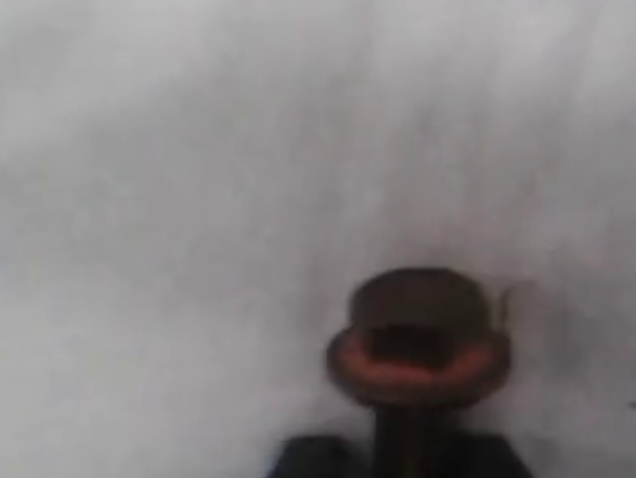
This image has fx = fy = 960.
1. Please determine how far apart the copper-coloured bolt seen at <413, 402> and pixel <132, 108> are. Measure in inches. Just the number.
1.7
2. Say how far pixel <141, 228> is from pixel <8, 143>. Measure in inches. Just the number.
0.6
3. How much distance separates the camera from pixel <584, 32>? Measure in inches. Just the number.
4.2
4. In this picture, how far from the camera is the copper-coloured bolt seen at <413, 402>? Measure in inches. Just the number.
4.2
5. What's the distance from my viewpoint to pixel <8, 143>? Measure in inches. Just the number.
4.2
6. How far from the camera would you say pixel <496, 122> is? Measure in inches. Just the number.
4.3
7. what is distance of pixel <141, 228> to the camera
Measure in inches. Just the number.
4.3
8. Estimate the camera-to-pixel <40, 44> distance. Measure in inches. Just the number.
4.1
